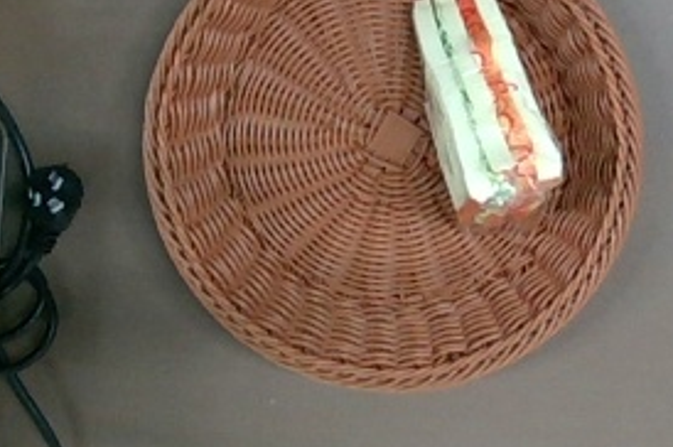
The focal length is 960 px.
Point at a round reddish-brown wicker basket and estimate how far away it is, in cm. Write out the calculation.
Position in the image: (298, 197)
Endpoints: (146, 144), (642, 144)
Apparent size = 642 - 146 = 496 px
Physical size: about 28.9 cm
Distance from the camera = focal length * physical size / apparent size = 960 * 28.9 / 496 = 55.9 cm
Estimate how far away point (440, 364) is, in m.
0.57
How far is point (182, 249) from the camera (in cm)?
56.0
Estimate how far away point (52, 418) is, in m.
0.62
